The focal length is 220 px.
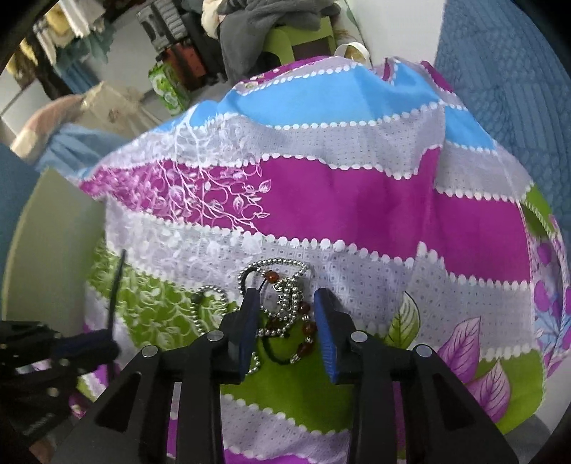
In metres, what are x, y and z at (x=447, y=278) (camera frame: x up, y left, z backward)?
(-0.022, -0.091, -0.095)

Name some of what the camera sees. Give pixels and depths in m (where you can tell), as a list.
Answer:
- blue quilt (506, 71)
- striped cloth (339, 199): 0.139 m
- green pack (167, 85): 0.918 m
- green stool (287, 40)

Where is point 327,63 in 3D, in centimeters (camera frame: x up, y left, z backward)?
(18.0, -4.5, -17.0)

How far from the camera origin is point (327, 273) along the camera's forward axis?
0.118 metres

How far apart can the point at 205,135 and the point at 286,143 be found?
98 mm

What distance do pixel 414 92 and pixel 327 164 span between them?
97 millimetres

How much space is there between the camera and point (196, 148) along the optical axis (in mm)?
205

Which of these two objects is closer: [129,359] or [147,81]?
[129,359]

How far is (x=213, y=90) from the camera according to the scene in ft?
3.788

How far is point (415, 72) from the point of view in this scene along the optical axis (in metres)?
0.118

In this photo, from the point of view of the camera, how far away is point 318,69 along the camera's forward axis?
0.174 meters

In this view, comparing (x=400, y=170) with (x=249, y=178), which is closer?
(x=400, y=170)

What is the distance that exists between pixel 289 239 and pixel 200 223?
76 millimetres

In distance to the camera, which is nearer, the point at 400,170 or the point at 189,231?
the point at 400,170

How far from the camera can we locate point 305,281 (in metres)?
0.127

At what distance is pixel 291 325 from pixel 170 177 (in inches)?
6.84

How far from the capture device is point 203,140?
8.17 inches

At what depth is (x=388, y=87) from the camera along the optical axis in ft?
0.442
